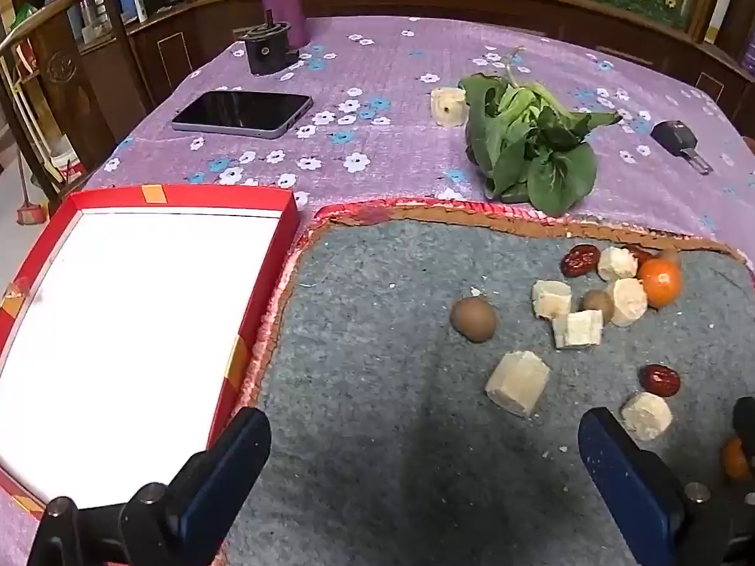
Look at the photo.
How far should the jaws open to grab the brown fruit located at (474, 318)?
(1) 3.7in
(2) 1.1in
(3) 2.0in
2
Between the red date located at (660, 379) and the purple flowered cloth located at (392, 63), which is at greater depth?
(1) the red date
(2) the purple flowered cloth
2
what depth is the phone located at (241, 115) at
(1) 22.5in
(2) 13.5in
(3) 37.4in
2
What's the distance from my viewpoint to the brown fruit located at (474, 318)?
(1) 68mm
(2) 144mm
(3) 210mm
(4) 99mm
3
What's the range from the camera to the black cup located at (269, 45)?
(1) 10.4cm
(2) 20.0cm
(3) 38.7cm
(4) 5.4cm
3
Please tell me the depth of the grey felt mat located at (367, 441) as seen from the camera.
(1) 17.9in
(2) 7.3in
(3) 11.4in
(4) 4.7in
2
